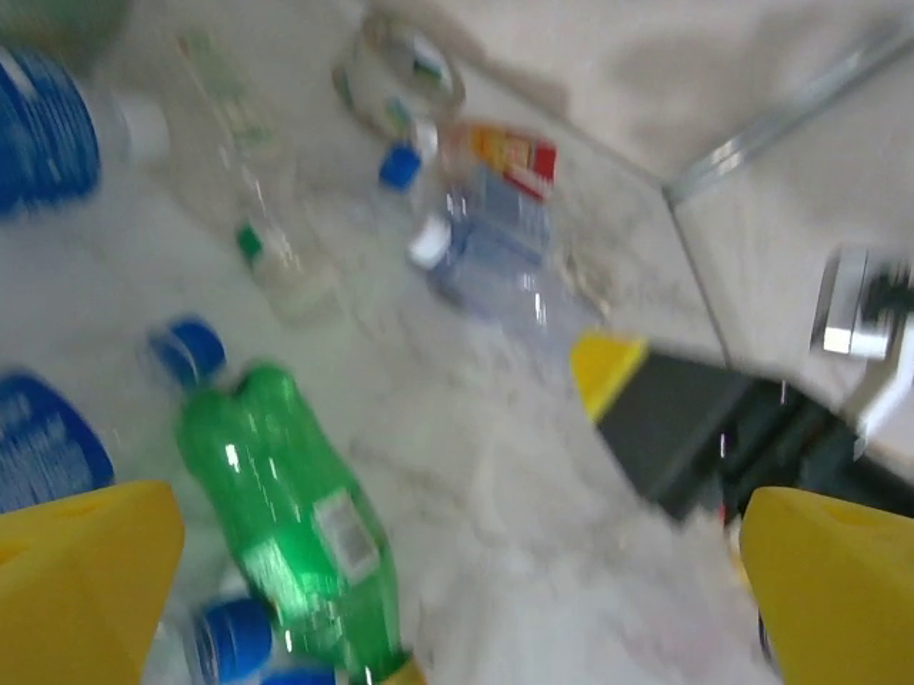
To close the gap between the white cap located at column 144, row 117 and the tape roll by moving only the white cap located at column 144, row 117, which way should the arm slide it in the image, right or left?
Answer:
right
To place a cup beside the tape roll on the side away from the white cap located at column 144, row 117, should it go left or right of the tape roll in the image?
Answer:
right
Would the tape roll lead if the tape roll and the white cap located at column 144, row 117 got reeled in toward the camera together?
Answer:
no
